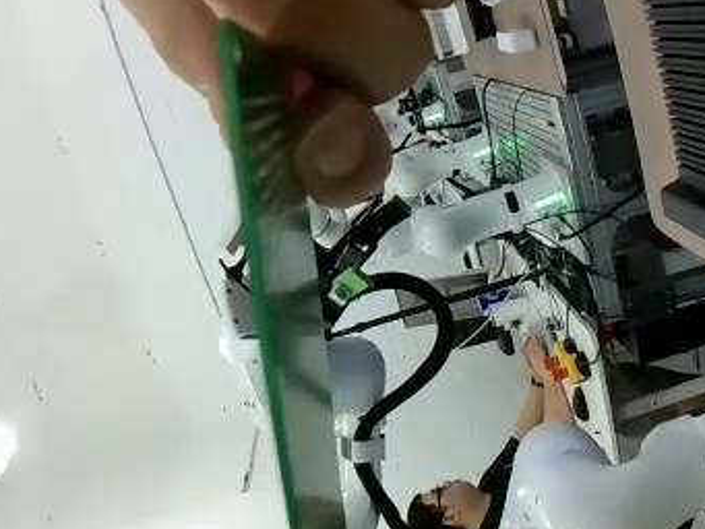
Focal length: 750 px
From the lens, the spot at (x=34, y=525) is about 485.2 centimeters away.
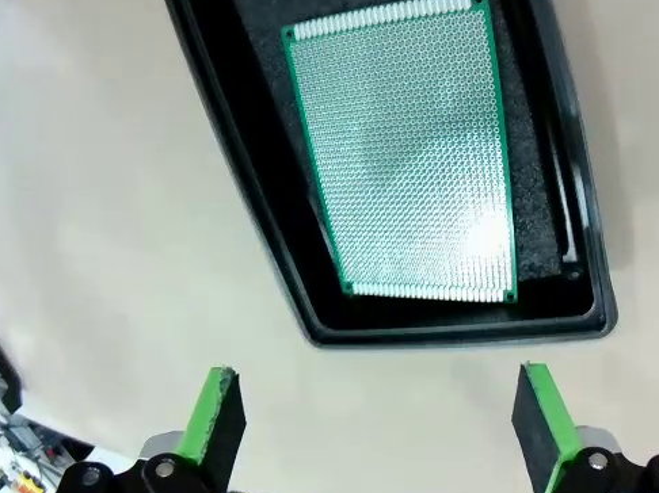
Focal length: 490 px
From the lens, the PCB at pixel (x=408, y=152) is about 18.6 centimeters away.
